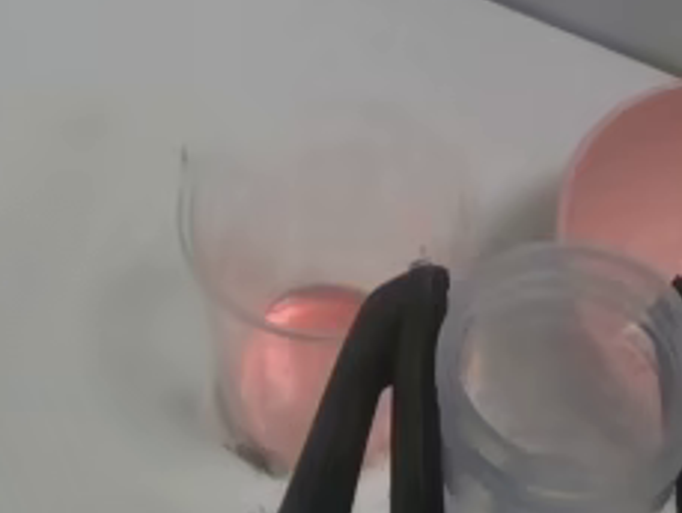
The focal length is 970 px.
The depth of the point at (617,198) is 14 in.
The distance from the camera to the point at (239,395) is 14 in.
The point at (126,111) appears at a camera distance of 16 in.
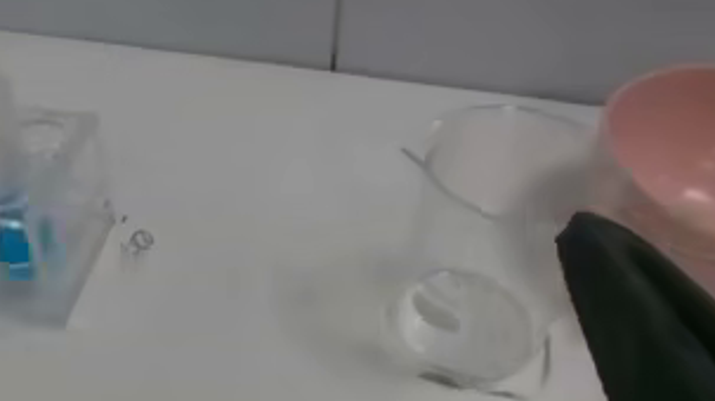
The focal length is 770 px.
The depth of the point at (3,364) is 13 in.
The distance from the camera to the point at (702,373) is 4 in.
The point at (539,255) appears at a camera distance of 12 in.
